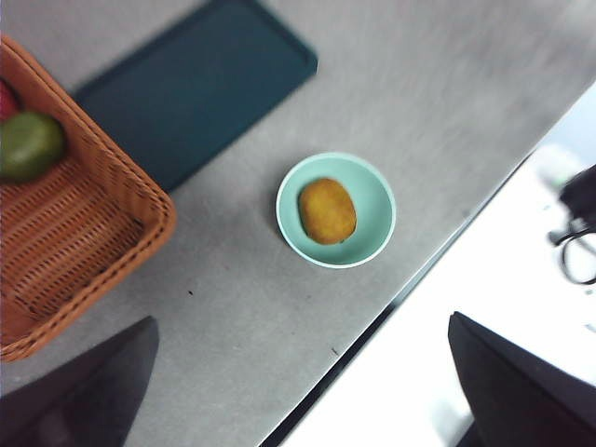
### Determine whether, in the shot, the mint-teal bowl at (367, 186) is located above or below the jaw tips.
above

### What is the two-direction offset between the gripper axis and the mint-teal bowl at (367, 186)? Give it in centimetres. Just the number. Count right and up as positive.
(6.6, -5.0)

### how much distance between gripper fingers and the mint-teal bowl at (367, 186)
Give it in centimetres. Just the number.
34.2

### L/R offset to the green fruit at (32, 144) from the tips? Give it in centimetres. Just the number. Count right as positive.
-25.9

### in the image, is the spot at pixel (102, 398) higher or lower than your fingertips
lower

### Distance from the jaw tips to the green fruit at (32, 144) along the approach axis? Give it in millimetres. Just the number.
297

